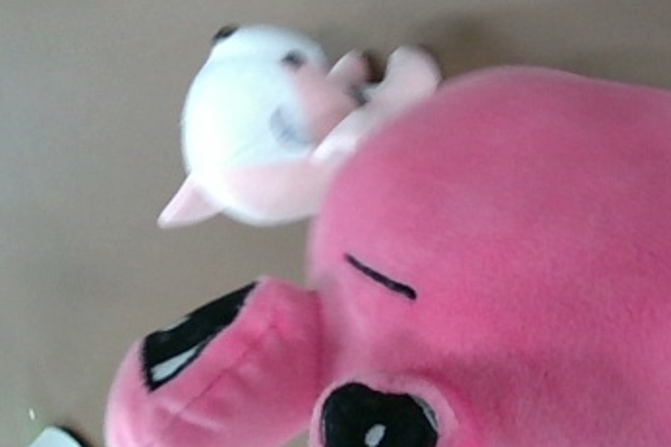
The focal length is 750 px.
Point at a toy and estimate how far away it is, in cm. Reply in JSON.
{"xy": [275, 119], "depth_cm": 39.4}
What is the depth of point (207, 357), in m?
0.179
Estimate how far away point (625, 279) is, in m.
0.193
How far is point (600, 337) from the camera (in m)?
0.187
